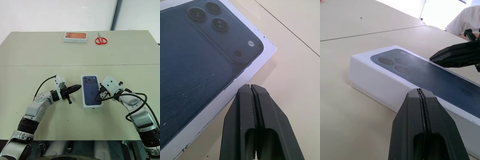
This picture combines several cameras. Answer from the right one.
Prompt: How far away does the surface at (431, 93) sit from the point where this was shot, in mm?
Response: 86 millimetres.

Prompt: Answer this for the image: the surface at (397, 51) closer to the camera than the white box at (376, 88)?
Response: No.

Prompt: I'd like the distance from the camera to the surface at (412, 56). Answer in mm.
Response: 181 millimetres.

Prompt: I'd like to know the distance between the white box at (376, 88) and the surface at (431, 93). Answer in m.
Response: 0.060 metres.

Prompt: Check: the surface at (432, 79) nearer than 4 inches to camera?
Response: No.

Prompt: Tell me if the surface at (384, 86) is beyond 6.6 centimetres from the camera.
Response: Yes.

